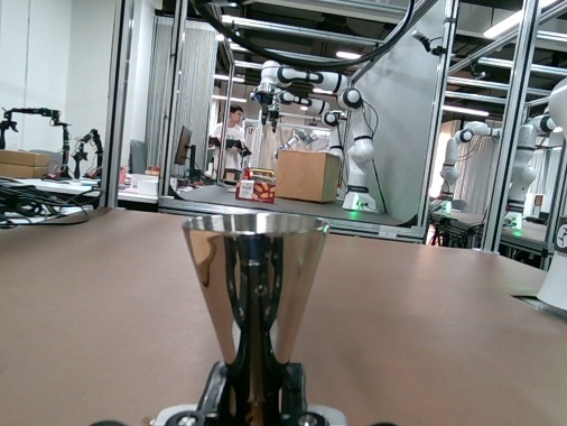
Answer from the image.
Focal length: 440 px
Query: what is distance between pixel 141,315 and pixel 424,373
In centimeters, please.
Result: 28.4 cm
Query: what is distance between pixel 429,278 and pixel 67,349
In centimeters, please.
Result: 66.7 cm
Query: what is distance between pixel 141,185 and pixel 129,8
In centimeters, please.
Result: 102.2 cm
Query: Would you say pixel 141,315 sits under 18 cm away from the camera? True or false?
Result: false
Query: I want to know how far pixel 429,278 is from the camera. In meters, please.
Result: 0.835 m
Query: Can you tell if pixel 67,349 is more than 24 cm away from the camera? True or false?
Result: true
